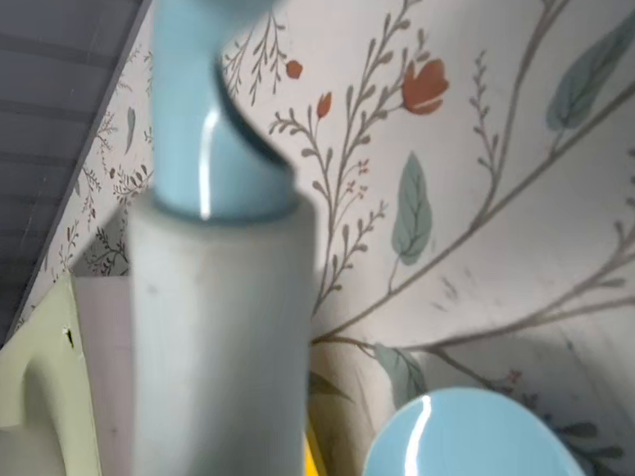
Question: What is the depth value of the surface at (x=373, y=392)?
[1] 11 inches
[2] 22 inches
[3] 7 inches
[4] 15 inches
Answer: [3] 7 inches

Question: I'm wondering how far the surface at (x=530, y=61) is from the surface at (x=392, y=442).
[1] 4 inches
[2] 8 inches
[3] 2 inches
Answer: [1] 4 inches

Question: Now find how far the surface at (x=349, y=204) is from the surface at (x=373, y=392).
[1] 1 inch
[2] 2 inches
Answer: [2] 2 inches

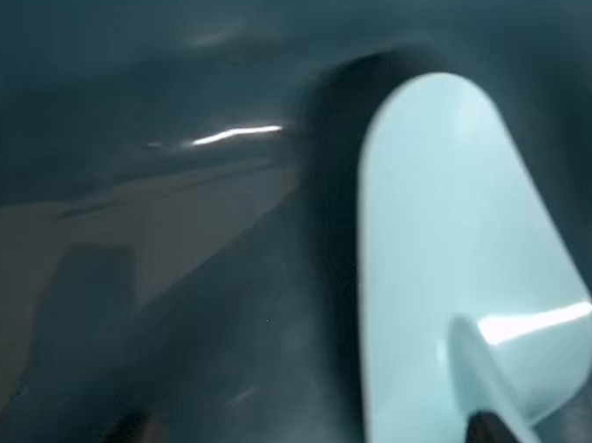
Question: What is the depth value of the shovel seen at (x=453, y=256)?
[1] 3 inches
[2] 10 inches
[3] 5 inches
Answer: [3] 5 inches

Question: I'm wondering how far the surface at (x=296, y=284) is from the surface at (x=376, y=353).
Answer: 1 inch

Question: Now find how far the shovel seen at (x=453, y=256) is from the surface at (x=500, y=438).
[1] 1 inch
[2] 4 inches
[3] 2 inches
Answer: [3] 2 inches

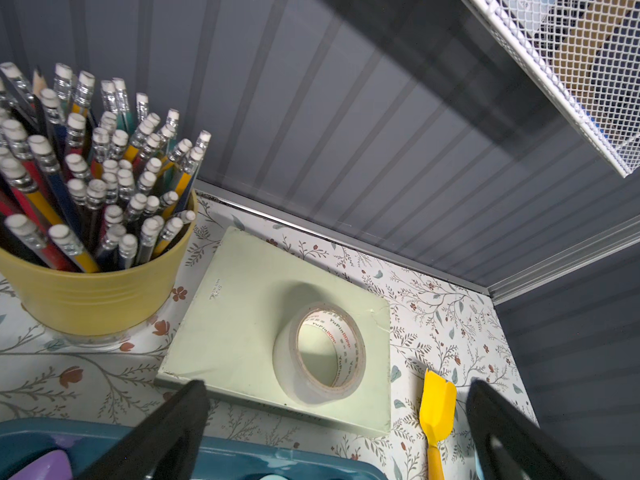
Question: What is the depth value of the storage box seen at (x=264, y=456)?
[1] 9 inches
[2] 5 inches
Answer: [1] 9 inches

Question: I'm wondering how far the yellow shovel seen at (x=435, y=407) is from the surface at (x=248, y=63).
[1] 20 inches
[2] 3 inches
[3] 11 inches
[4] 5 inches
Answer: [1] 20 inches

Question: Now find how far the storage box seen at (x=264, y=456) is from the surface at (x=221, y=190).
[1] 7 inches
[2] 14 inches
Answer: [2] 14 inches

